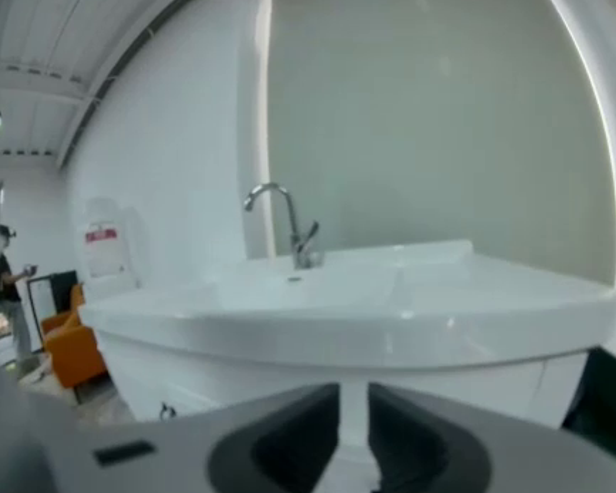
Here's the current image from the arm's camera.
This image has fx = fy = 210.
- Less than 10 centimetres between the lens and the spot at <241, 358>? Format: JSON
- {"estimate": false}
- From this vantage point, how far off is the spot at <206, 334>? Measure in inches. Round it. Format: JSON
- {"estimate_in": 9}
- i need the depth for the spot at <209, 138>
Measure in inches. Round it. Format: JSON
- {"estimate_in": 35}
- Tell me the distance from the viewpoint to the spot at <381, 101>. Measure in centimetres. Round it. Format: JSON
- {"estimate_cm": 74}
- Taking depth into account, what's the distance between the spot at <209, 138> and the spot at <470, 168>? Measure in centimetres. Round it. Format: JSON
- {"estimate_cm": 102}
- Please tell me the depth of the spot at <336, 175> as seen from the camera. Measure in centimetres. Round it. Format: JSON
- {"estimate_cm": 84}
